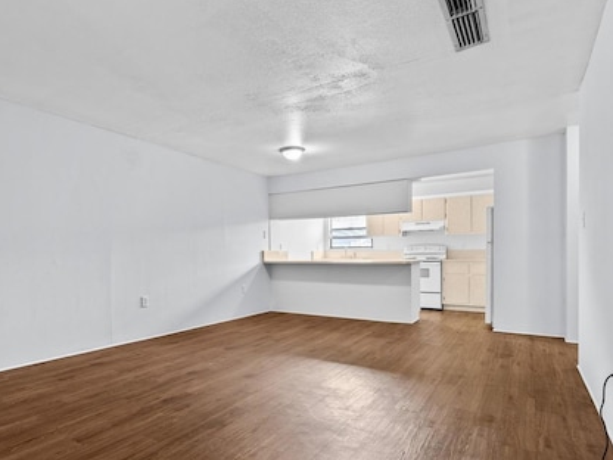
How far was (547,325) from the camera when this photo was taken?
5.65 m

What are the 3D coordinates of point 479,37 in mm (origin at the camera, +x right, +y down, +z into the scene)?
(1174, -1337, 3093)

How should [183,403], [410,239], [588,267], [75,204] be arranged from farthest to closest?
[410,239] → [75,204] → [588,267] → [183,403]

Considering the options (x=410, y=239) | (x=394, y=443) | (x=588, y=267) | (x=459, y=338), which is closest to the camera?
(x=394, y=443)

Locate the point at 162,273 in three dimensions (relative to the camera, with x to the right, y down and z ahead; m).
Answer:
(-2.03, 0.62, 5.17)

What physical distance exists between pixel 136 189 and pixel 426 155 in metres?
4.44

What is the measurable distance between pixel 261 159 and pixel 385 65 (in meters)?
3.37

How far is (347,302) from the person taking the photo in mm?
6882

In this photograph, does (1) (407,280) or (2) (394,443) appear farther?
(1) (407,280)

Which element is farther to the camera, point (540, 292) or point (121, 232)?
point (540, 292)

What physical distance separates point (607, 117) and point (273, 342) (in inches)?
146

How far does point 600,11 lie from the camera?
2.87 meters

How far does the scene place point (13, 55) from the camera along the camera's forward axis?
2.74 metres

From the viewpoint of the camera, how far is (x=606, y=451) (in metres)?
2.33

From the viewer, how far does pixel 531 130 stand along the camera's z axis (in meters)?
5.56

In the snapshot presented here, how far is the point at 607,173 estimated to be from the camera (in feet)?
8.38

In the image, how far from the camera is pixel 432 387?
3.33m

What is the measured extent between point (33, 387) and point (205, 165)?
4136 millimetres

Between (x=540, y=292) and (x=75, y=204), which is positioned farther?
(x=540, y=292)

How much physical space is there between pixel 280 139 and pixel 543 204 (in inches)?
141

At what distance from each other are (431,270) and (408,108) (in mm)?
4535

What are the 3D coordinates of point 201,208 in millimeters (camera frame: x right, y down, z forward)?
(-1706, -326, 6022)

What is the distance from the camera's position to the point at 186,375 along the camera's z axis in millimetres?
3369
